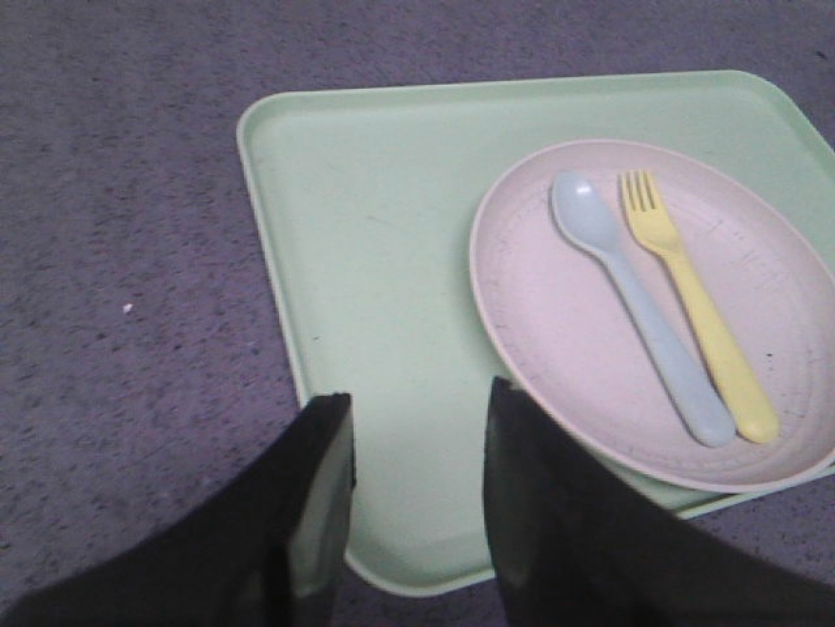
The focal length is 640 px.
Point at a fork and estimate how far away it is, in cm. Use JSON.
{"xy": [654, 229], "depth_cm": 36.4}
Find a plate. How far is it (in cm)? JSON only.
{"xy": [555, 319], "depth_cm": 32.1}
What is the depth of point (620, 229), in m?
0.364
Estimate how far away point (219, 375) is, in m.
0.276
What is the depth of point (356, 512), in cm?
25.5
